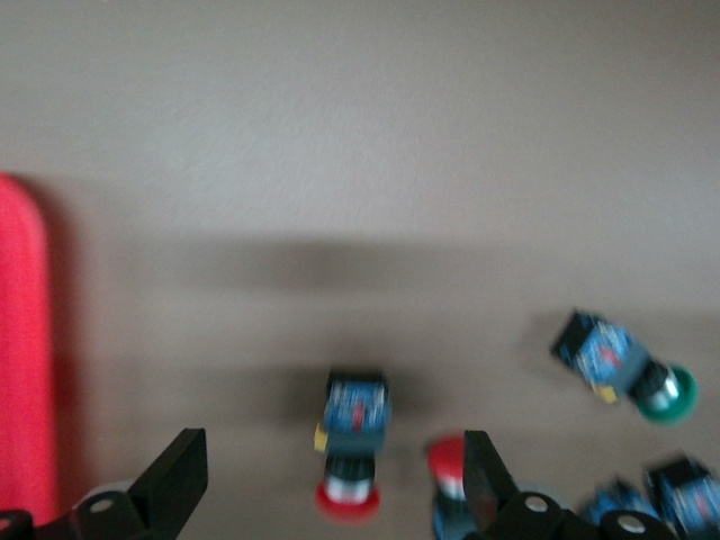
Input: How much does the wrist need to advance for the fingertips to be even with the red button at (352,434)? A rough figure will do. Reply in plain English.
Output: The remaining forward travel before the fingers are even with the red button at (352,434) is 3 inches.
